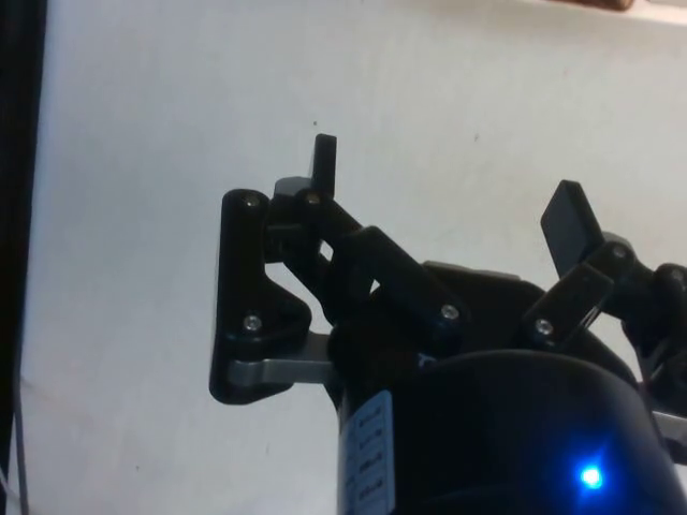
> depth from camera for the spot at pixel <203, 204>
492 mm
> Could you estimate how far the spot at pixel <59, 61> is from the camera?
436 mm
> I'd like the distance from the camera to the spot at pixel <509, 120>.
460 mm
> From the camera, how far is the spot at pixel <336, 77>?
442 mm
